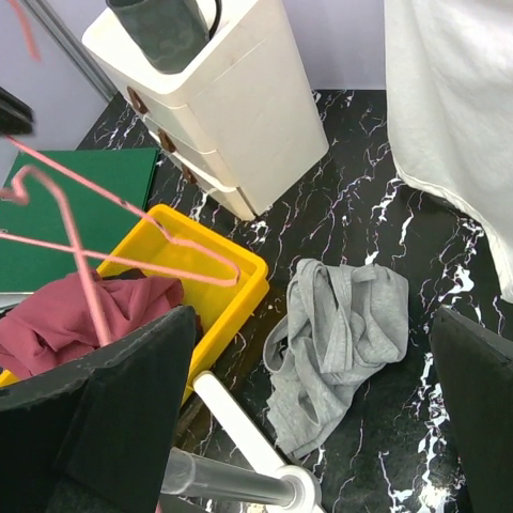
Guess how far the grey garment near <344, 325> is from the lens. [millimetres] About 454 millimetres.
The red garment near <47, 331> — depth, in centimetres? About 42.4 centimetres.
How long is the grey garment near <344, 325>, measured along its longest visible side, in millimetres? About 236 millimetres.
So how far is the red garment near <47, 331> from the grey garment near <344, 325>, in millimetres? About 307 millimetres.
